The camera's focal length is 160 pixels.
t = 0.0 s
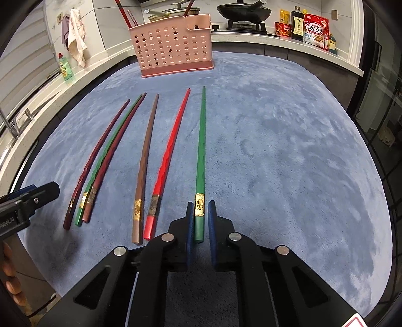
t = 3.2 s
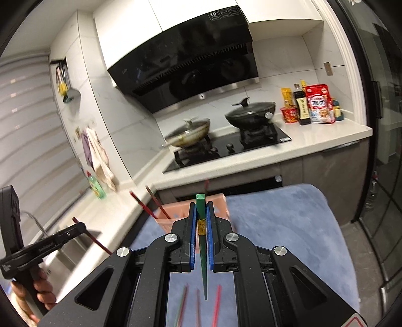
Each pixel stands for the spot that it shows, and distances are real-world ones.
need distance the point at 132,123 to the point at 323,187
~1281 mm.

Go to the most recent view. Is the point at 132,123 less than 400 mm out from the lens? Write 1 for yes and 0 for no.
0

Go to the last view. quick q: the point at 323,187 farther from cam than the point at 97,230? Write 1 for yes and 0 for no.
1

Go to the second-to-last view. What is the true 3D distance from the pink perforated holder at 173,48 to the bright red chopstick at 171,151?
~270 mm.

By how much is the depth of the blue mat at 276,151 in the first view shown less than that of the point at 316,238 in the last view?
135 mm.

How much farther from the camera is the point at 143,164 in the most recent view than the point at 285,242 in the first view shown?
930 mm.

